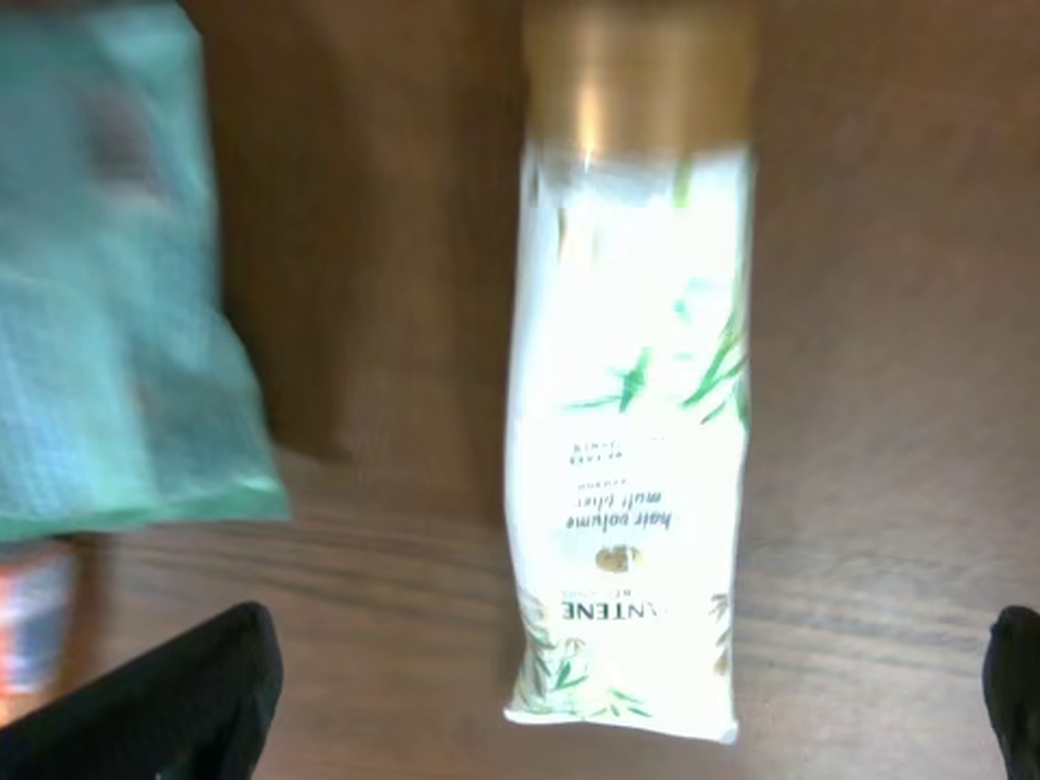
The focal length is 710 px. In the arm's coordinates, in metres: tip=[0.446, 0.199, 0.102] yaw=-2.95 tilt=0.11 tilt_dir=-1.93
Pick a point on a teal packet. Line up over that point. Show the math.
Teal packet: pixel (102, 436)
Going straight down, the gripper lands at: (604, 389)
Gap right in the image ≈ -0.108 m
Gap up in the image ≈ 0.005 m (as if seen from straight overhead; perspective puts the point's pixel below the landing spot)
Image right, in the arm's axes = (cos(yaw), sin(yaw)) = (cos(-2.95), sin(-2.95)) = (-0.982, -0.190)
Image up, in the arm's axes = (-sin(yaw), cos(yaw)) = (0.190, -0.982)
Move = gap right * image right + gap up * image up = -0.108 * (-0.982, -0.190) + 0.005 * (0.190, -0.982) = (0.107, 0.016) m
Goal = tip + move = (0.446, 0.199) + (0.107, 0.016) = (0.553, 0.215) m
Distance to move = sqrt(0.107^2 + 0.016^2) = 0.108 m
Lined up already (within 0.02 m)? 0.108 >= 0.02, so no
